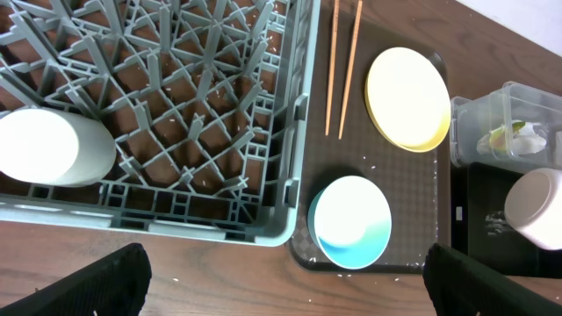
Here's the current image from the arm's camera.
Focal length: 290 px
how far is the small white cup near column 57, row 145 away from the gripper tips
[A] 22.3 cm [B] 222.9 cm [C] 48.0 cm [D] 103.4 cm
[A]

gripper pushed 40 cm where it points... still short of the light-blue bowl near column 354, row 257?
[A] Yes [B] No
[B]

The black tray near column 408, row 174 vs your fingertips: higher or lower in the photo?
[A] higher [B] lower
[A]

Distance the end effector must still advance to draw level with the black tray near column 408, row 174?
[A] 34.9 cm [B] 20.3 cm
[A]

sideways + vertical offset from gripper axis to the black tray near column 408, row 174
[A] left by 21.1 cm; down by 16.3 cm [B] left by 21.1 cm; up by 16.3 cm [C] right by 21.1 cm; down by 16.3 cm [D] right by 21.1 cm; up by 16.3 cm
[C]

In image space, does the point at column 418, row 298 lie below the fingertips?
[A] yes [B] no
[A]

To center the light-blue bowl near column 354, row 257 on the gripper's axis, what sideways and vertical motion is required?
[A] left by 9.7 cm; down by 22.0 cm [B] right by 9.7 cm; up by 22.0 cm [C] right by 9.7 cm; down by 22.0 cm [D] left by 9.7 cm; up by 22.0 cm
[C]

